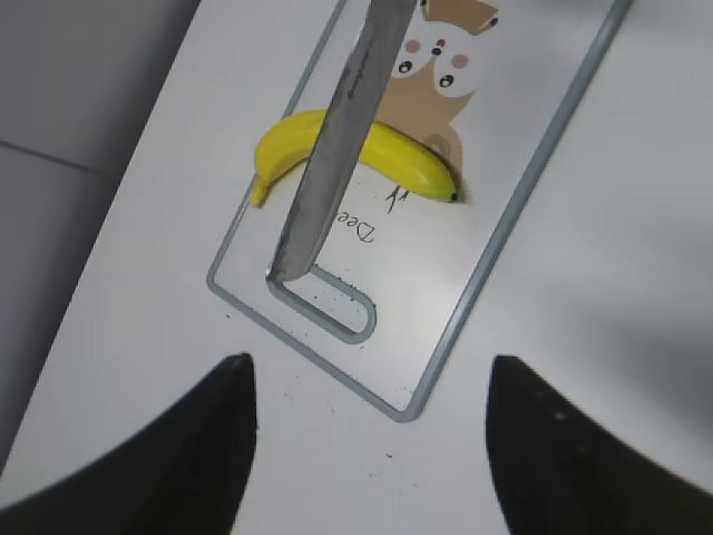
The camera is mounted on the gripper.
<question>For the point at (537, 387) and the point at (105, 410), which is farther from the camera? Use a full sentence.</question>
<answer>Seen from the camera, of the point at (537, 387) and the point at (105, 410) the further one is the point at (105, 410).</answer>
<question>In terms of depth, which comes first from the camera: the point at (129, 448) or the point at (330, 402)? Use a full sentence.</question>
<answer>Measured from the camera, the closer of the point at (129, 448) and the point at (330, 402) is the point at (129, 448).</answer>
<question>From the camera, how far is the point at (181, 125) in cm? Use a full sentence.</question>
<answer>The point at (181, 125) has a depth from the camera of 53.7 centimeters.</answer>
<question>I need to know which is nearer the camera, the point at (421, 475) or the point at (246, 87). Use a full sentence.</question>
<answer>In the comparison between the point at (421, 475) and the point at (246, 87), the closer to the camera is the point at (421, 475).</answer>
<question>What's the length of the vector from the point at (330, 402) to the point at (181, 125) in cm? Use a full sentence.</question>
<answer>The direct distance between the point at (330, 402) and the point at (181, 125) works out to 30.4 centimeters.</answer>
